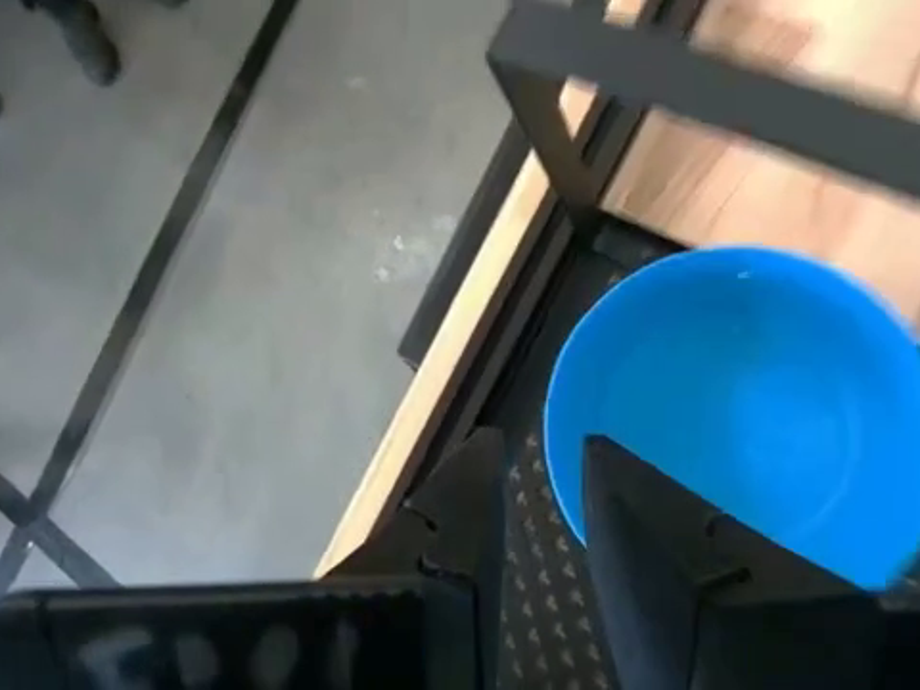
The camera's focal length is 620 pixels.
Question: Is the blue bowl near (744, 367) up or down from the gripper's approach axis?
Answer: down

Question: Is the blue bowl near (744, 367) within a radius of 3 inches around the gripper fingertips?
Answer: no

